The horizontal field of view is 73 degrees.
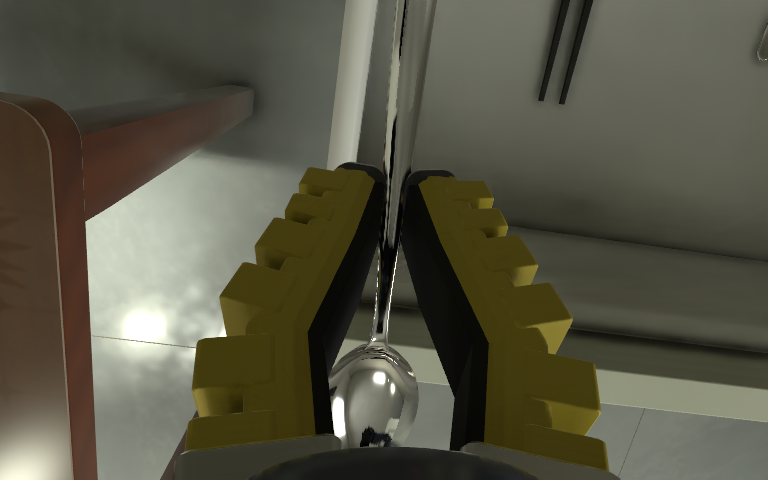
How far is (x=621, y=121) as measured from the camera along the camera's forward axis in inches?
13.62

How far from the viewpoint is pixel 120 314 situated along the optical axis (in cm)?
113.5

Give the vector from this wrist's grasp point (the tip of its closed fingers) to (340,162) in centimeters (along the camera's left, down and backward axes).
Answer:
(2.1, -3.3, -10.0)

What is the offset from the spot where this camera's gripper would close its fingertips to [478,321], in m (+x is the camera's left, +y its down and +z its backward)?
(-0.015, 0.015, 0.028)

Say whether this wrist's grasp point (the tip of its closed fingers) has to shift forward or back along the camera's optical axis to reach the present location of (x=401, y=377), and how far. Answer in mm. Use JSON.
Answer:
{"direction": "forward", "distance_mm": 30}

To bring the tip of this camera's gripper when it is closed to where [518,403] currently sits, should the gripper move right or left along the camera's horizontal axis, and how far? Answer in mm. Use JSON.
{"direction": "right", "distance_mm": 19}

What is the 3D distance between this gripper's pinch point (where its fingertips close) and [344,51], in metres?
0.12

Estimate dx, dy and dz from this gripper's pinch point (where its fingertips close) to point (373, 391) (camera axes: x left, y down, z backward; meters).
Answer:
(0.005, 0.046, -0.036)

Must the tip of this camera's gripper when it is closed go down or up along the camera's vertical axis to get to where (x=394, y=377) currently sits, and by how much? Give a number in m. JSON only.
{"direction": "down", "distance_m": 0.041}

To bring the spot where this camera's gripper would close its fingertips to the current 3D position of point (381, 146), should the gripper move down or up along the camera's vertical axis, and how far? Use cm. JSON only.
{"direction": "up", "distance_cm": 6.3}

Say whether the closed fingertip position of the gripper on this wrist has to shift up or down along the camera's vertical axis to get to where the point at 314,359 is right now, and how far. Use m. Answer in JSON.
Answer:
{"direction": "down", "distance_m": 0.020}

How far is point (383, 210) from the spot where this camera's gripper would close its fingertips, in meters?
0.01

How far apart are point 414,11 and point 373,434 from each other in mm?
121

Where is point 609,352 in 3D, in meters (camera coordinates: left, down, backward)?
(-0.105, 0.052, -0.241)

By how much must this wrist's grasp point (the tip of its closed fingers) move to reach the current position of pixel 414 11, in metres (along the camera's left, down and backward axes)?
(-0.005, -0.053, 0.002)

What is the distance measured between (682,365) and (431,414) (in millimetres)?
1065

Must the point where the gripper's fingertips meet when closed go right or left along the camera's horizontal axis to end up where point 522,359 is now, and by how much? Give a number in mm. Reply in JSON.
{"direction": "right", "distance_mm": 21}

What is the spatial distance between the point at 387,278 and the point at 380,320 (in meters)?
0.01

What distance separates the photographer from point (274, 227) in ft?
0.34

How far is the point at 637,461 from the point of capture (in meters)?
1.30
